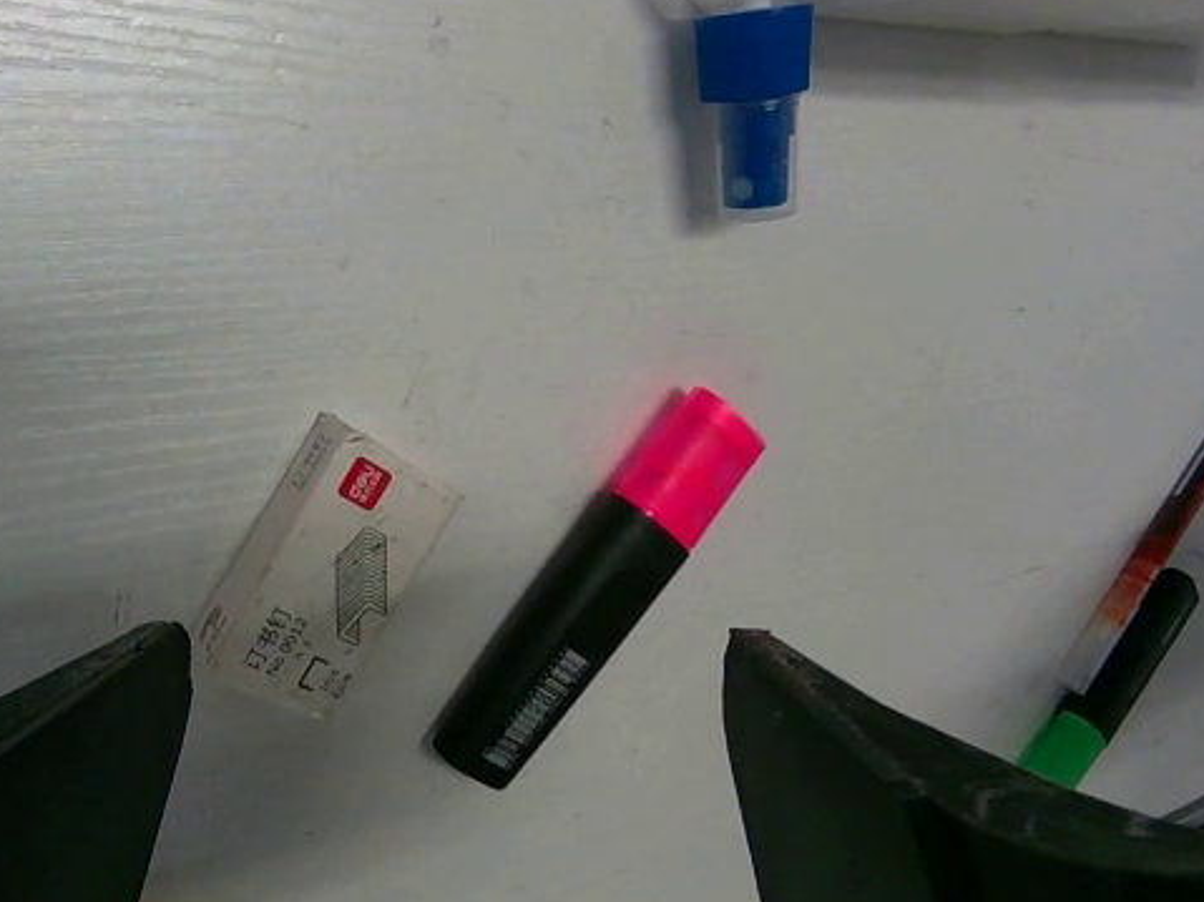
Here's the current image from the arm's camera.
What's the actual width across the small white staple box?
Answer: 31 mm
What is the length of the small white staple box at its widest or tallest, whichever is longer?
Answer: 53 mm
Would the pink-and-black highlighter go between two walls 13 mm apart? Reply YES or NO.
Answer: NO
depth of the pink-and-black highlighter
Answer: 226 mm
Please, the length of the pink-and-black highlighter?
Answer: 105 mm
